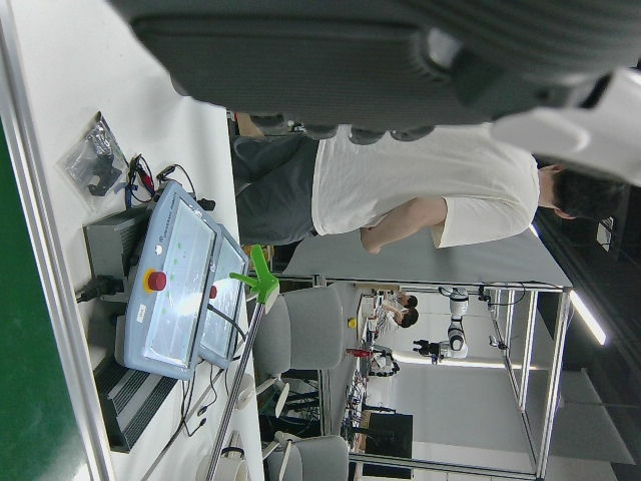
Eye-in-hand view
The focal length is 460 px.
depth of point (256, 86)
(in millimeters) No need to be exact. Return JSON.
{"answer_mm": 96}

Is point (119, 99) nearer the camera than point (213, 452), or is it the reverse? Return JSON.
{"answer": "point (119, 99)"}

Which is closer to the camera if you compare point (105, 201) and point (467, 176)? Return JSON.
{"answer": "point (105, 201)"}

